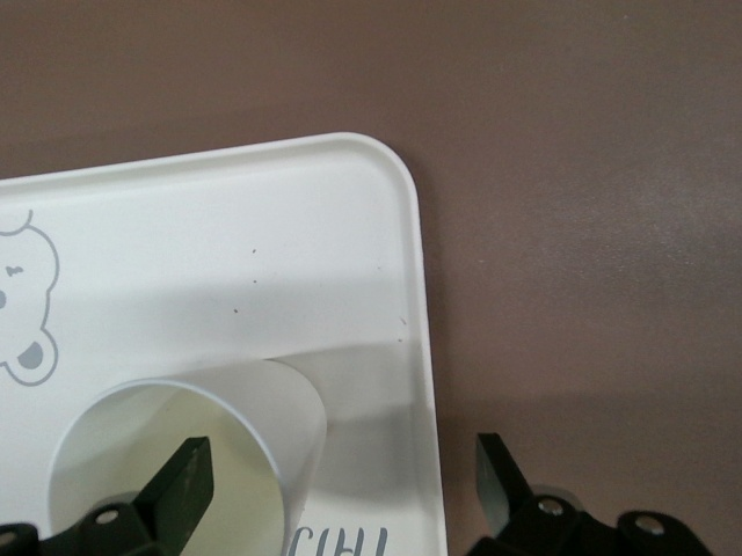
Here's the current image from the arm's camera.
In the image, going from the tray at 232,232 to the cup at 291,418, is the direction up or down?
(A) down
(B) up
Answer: A
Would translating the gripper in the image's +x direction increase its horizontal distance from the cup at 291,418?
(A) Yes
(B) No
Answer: A
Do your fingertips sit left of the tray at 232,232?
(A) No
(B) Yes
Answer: A
